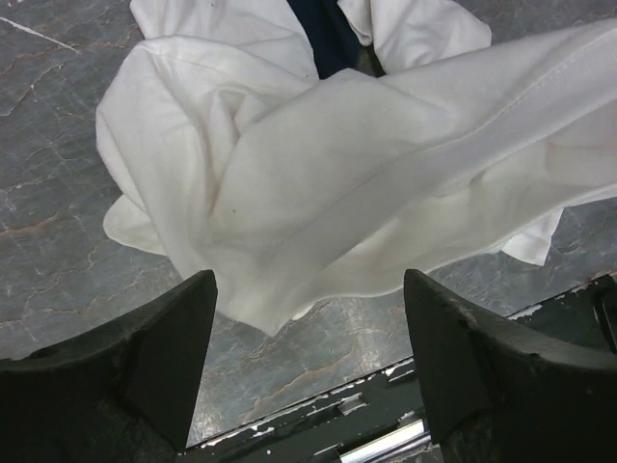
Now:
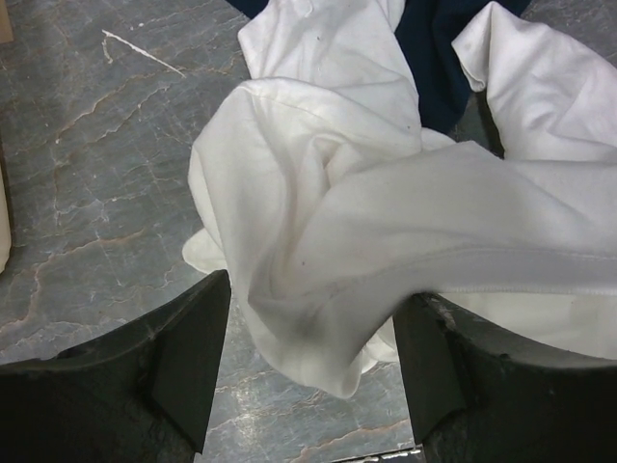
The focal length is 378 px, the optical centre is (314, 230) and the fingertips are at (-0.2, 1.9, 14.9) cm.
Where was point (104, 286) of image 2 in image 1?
[21, 278]
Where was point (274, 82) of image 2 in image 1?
[172, 40]
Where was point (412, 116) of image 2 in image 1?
[308, 67]
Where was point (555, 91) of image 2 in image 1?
[429, 35]
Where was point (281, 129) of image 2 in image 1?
[185, 86]
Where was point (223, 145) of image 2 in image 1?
[129, 104]
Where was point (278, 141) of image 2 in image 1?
[184, 96]
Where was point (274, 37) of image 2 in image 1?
[168, 6]
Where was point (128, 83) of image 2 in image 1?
[15, 63]
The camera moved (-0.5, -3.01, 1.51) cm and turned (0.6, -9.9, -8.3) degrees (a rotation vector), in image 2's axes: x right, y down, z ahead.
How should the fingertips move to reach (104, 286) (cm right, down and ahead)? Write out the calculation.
Same point in image 1: (21, 278)
Lens distortion: small
Without the rotation = (21, 278) rotated by (-0.6, 9.9, 8.3) degrees = (110, 243)
Shift in y = 243 - 286 = -43 px
Pixels from centre = 243 - 230 = 13 px
Depth = (focal length * move down - pixels from centre * move ahead) / shift = (378 * (-3.01) - 13 * 1.51) / (-43) = (-1137.78 - 19.63) / (-43) = -1157.41 / (-43) = 26.9 cm
Right of the camera ~ -15.1 cm
Down from the camera ~ 4.1 cm
From the fingertips = (right, down, depth) - fingertips = (-15.1, 4.1, 26.9) - (-0.2, 1.9, 14.9) = (-14.9, 2.2, 12.0) cm
Is that point where the fingertips would close? no
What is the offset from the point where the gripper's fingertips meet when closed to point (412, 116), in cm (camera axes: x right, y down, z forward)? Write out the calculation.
Same point in image 1: (308, 67)
Lens distortion: small
Without the rotation = (308, 67) rotated by (-0.6, 9.9, 8.3) degrees = (397, 74)
Shift in y = 74 - 116 = -42 px
Pixels from centre = 74 - 230 = -156 px
Depth = (focal length * move down - pixels from centre * move ahead) / shift = (378 * (-3.01) - (-156) * 1.51) / (-42) = (-1137.78 - (-235.56)) / (-42) = -902.22 / (-42) = 21.5 cm
Right of the camera = (x - centre x) * depth / focal length = (412 - 314) * 21.5 / 378 = 5.6 cm
Down from the camera = (y - centre y) * depth / focal length = (116 - 230) * 21.5 / 378 = -6.5 cm
From the fingertips = (right, down, depth) - fingertips = (5.6, -6.5, 21.5) - (-0.2, 1.9, 14.9) = (5.8, -8.4, 6.6) cm
Is that point where the fingertips would close? no
